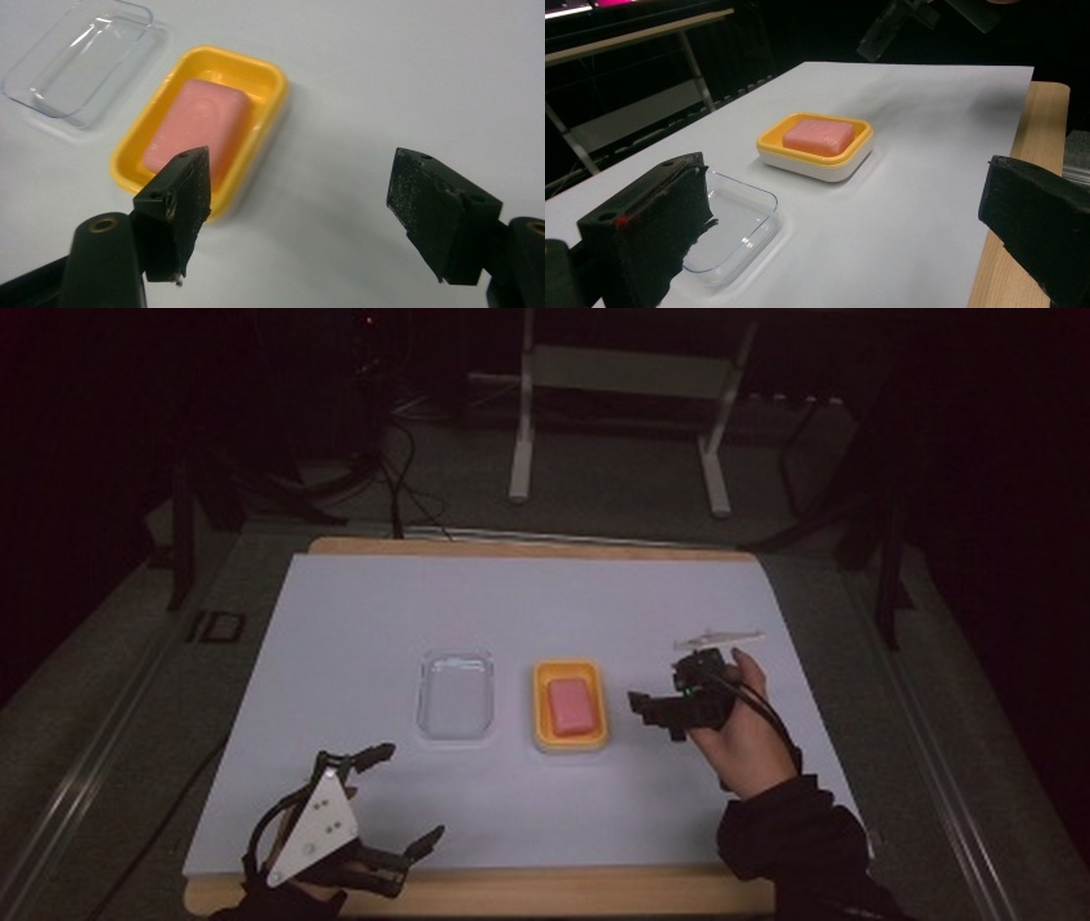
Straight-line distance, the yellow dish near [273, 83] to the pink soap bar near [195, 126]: 2.7 in.
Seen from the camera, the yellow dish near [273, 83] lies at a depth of 8.5 in.
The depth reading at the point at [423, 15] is 10.3 in.
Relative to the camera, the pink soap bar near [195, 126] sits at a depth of 7.5 in.
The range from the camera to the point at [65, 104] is 10.3 in.
